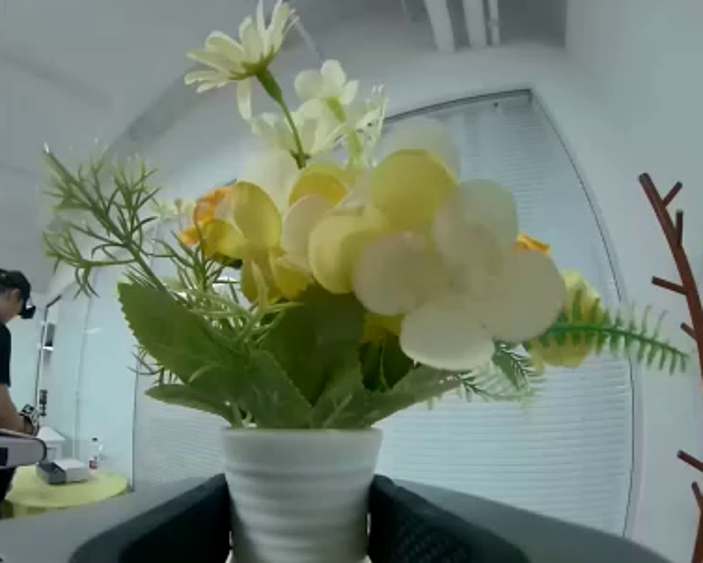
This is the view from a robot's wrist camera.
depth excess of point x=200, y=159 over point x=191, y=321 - 56 in
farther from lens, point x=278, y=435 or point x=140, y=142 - Point x=140, y=142
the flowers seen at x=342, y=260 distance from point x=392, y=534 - 3 in
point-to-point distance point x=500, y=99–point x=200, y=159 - 60 in
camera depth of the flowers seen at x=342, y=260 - 3 in
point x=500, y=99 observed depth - 39 in
